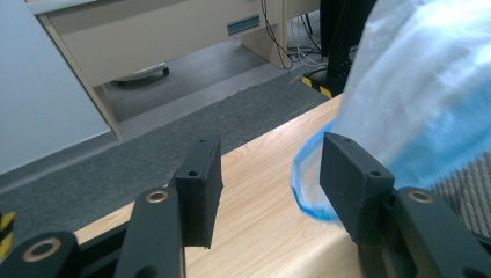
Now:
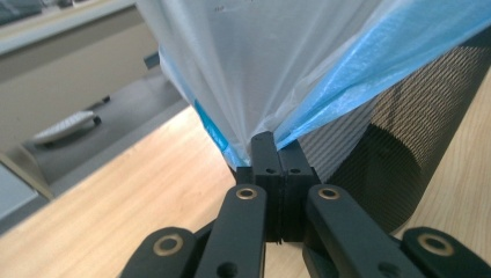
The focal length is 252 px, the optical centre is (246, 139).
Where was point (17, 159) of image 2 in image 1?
[100, 94]
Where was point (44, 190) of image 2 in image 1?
[115, 127]
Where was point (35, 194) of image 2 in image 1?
[108, 129]
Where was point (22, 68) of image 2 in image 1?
[123, 14]
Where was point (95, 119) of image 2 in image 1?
[164, 70]
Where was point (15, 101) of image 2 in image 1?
[111, 43]
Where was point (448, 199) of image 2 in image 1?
out of view
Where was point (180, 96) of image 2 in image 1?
[248, 67]
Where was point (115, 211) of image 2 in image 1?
[237, 213]
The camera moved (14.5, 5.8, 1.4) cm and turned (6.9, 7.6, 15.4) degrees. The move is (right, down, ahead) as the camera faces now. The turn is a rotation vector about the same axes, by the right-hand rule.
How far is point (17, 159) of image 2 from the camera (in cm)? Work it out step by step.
Match in image 1: (100, 94)
Lens distortion: small
Corrected for the turn = (100, 94) rotated by (-6.9, -7.6, -15.4) degrees = (49, 170)
Shift in x = 49 − 17 = 32 px
Pixels from centre = 49 − 246 = -197 px
Depth = (focal length × move right − pixels from centre × move ahead) / shift = (252 × 14.5 − (-197) × 1.4) / 32 = (3654 − (-275.8)) / 32 = 3929.8 / 32 = 122.8 cm
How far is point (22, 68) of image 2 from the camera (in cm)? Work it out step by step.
Match in image 1: (123, 14)
Lens distortion: small
Corrected for the turn = (123, 14) rotated by (-6.9, -7.6, -15.4) degrees = (59, 83)
Shift in x = 59 − 22 = 37 px
Pixels from centre = 59 − 246 = -187 px
Depth = (focal length × move right − pixels from centre × move ahead) / shift = (252 × 14.5 − (-187) × 1.4) / 37 = (3654 − (-261.8)) / 37 = 3915.8 / 37 = 105.8 cm
